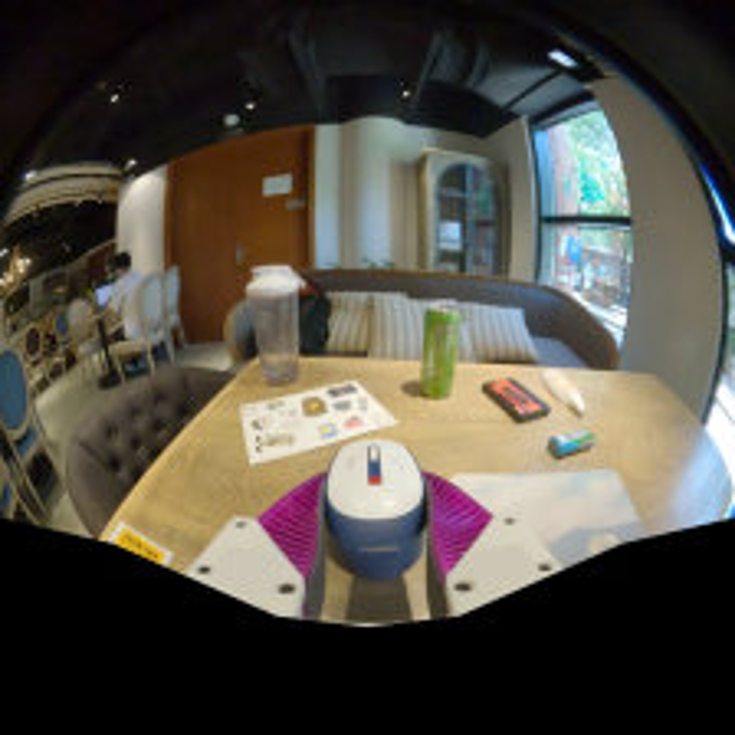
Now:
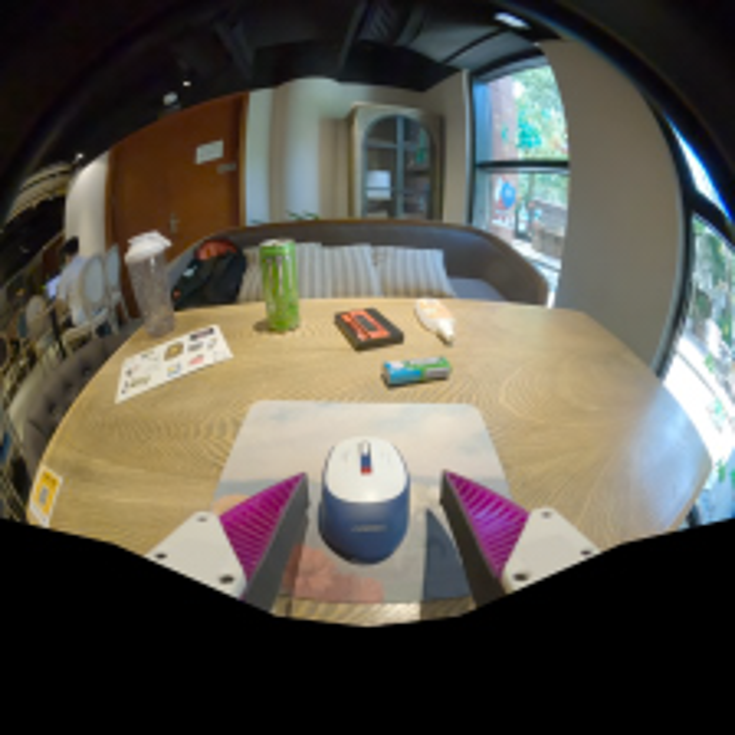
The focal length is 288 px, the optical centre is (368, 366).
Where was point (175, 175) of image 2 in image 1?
[242, 204]
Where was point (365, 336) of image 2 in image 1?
[523, 409]
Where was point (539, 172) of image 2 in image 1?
[602, 228]
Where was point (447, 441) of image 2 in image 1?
[606, 499]
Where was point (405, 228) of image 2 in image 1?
[487, 284]
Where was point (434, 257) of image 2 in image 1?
[517, 316]
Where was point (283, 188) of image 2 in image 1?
[355, 232]
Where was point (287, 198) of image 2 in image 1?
[358, 242]
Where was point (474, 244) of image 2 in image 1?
[551, 303]
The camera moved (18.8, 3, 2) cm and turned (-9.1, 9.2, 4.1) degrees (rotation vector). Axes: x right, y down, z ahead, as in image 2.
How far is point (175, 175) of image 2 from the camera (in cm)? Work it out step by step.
Match in image 1: (242, 204)
Lens distortion: too large to triangulate
Depth by eye ~ 201.1 cm
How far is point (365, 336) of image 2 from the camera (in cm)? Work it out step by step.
Match in image 1: (523, 409)
Lens distortion: too large to triangulate
Depth by eye ~ 43.7 cm
